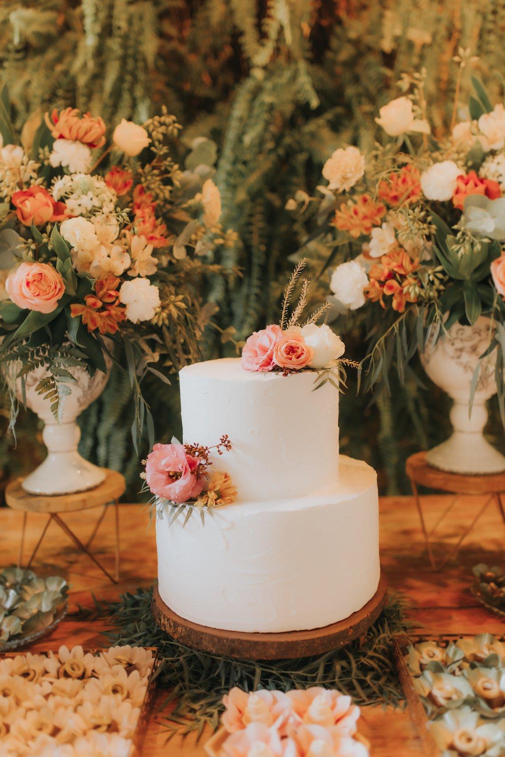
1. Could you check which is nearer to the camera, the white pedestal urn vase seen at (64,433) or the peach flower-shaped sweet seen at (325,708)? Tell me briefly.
I'd say the peach flower-shaped sweet.
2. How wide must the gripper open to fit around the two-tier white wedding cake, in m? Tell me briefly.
Looks like 0.246 metres.
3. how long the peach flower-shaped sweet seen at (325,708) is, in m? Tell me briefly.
It's about 0.078 metres long.
